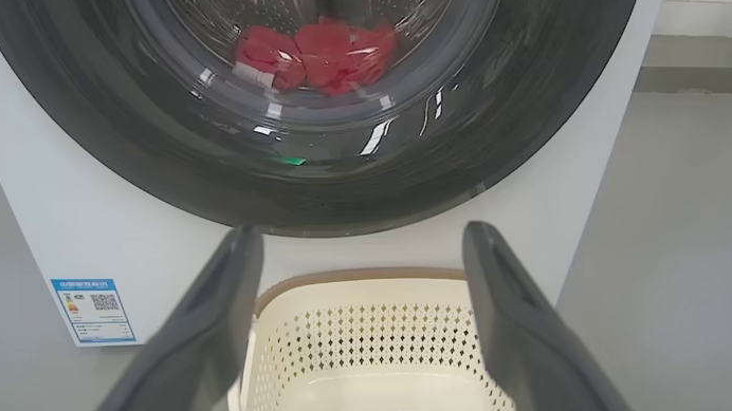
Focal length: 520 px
> Report the depth value at pixel (x=626, y=15). (Unit: mm) Format: JSON
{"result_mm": 380}
> Along the viewing direction, how far away is pixel (x=116, y=269)? (Unit: mm) Format: JSON
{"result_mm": 572}
> Does pixel (x=700, y=20) sit beyond the 3100 mm mark from the camera? Format: JSON
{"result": false}
> How far back from the lens is pixel (x=610, y=236)? (Unit: mm) Format: JSON
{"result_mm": 888}
